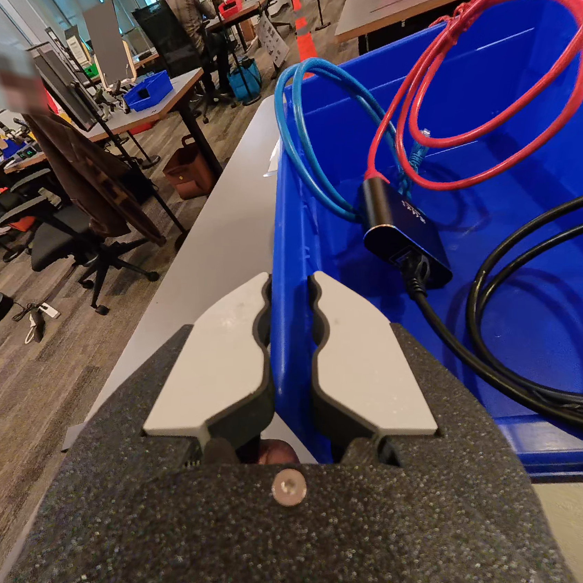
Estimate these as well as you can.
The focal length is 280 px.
Which one is deeper in the image, point [413, 333] or point [188, 213]?
point [188, 213]
Which is nearer in depth, point [495, 349] or point [174, 190]?
point [495, 349]
Which is nearest the camera out of point [315, 214] and point [343, 203]?
point [343, 203]
Camera distance of point [420, 193]?
about 25.9 centimeters
what is distance between point [413, 333] and point [174, 190]
about 291.4 centimeters
